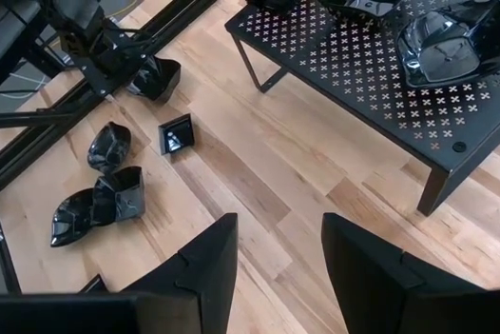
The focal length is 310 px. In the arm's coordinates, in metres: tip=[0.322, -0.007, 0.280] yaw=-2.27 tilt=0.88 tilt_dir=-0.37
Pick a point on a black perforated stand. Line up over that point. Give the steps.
Black perforated stand: pixel (449, 123)
Going straight down, the gripper lands at: (356, 291)
Gap right in the image ≈ 0.105 m
Gap up in the image ≈ 0.122 m
Image right, in the arm's axes = (cos(yaw), sin(yaw)) = (cos(-2.27), sin(-2.27)) = (-0.644, -0.765)
Image up, in the arm's axes = (-sin(yaw), cos(yaw)) = (0.765, -0.644)
Move = gap right × image right + gap up × image up = 0.105 × (-0.644, -0.765) + 0.122 × (0.765, -0.644) = (0.026, -0.159) m
Goal = tip + move = (0.322, -0.007) + (0.026, -0.159) = (0.348, -0.166) m
Length of the move = √(0.026² + (-0.159)²) = 0.161 m
Lined up before the move (within 0.02 m)? 0.161 ≥ 0.02, so no
